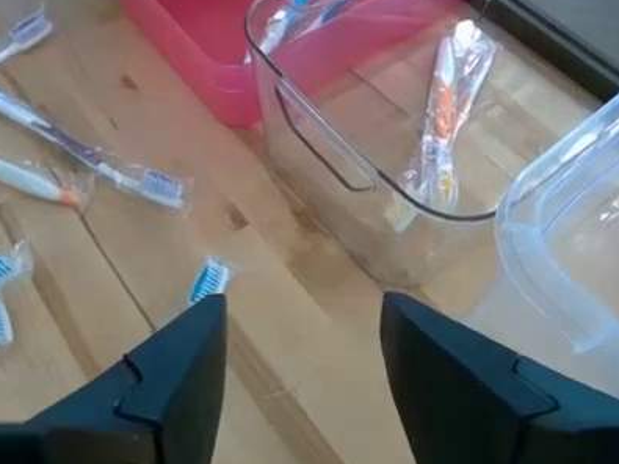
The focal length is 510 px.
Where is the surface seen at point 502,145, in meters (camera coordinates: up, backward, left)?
(0.062, -0.374, -0.135)

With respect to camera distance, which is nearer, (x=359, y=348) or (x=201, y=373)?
(x=201, y=373)

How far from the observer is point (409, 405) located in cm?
9.4

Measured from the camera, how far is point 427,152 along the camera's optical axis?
0.334m

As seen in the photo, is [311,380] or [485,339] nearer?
[485,339]

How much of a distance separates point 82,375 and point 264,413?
10.3cm

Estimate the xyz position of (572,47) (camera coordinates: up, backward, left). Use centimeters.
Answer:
(13.9, -40.1, -19.7)

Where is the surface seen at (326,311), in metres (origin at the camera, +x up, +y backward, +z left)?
(-0.047, -0.305, -0.010)

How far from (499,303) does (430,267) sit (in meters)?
0.045

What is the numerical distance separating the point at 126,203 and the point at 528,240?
9.83 inches

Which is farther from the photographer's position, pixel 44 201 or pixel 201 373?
pixel 44 201

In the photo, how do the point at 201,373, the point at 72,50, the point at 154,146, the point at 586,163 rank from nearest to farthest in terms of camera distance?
the point at 201,373 < the point at 586,163 < the point at 154,146 < the point at 72,50

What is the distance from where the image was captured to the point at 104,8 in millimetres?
413

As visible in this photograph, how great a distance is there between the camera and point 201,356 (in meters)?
0.076

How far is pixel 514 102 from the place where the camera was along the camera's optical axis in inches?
15.47

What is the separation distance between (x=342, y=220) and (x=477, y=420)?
0.263 metres

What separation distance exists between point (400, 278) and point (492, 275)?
58 mm

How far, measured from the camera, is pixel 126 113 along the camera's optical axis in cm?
36.3

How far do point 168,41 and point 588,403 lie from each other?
349 millimetres

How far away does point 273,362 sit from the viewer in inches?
11.32

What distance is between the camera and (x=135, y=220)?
0.322 m

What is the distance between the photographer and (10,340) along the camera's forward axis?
276 mm

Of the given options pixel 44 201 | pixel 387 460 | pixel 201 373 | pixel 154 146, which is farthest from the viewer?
pixel 154 146
